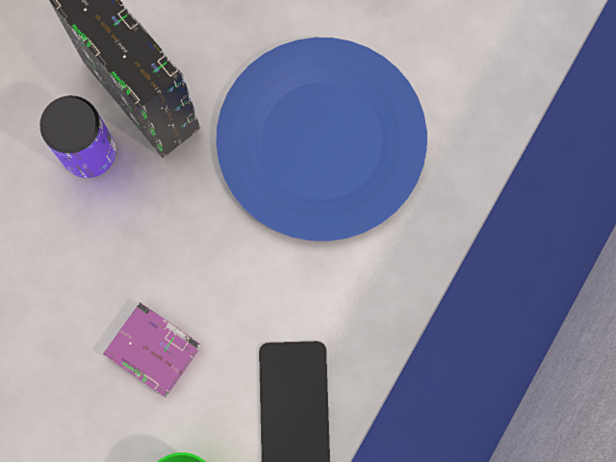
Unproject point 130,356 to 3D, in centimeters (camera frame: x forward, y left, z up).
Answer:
(143.0, 20.0, -14.2)

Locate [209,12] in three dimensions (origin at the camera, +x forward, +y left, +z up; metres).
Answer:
(1.540, 0.120, 0.265)

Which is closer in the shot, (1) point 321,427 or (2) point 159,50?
(2) point 159,50

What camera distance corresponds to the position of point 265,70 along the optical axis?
1.510 m

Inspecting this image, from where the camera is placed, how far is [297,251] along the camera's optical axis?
1481 mm

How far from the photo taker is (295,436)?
1.431m

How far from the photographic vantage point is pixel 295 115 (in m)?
1.509

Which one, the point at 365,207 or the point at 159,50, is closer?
the point at 159,50

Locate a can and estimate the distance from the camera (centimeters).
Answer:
[78, 136], 138.4 centimeters

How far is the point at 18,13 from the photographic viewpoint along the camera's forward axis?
154.1 centimetres

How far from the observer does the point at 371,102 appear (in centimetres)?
151.1

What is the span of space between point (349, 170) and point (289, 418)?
297 mm

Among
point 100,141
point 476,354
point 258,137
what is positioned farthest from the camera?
point 476,354

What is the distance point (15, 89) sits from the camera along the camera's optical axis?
4.994 feet

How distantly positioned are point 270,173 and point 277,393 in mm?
258

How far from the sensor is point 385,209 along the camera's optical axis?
1.475 meters

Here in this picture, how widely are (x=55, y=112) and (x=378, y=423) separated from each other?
930 mm

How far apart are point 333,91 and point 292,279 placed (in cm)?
23.1
